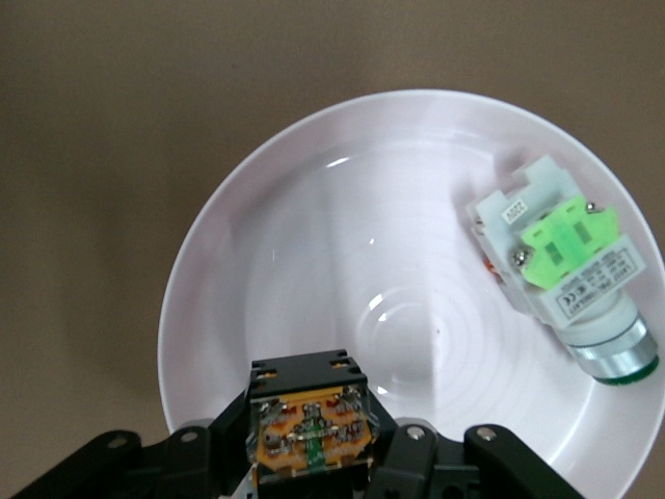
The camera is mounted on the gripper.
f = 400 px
- Let me know the depth of point (130, 205). In inches, please. Digits only.
= 5.8
- Distance of the shallow round pink plate at (312, 208) from the lens (inches)? Digits only.
= 5.7
- how far away is point (348, 120) from point (18, 44)
In inches, please. Digits only.
= 4.7
- Where in the image can you see the small blocky orange switch?
= (309, 428)
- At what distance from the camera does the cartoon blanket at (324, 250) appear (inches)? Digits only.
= no cartoon blanket in view
